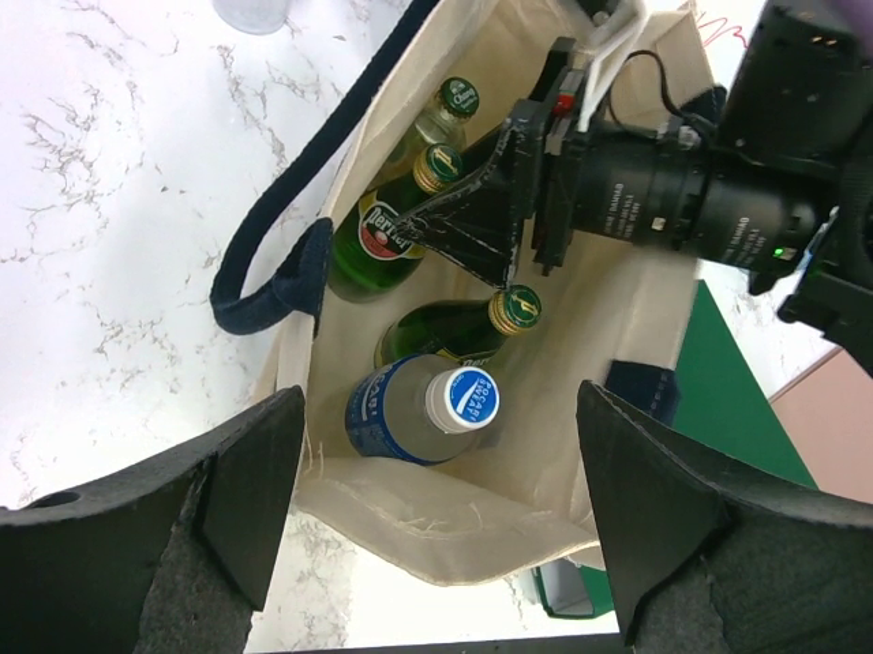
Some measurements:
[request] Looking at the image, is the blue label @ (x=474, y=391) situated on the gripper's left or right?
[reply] Right.
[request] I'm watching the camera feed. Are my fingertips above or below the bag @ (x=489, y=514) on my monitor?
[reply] Above.
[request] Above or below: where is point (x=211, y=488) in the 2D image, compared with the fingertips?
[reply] Below.
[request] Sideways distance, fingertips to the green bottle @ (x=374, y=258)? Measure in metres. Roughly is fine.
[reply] Left by 0.05 m.
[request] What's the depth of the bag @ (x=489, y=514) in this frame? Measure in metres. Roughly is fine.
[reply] 0.22 m.
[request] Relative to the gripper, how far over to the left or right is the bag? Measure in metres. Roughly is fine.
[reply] Right by 0.02 m.
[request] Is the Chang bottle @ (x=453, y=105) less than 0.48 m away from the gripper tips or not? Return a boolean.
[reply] True
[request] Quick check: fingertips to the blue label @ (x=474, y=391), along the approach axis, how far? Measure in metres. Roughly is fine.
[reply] 0.06 m.
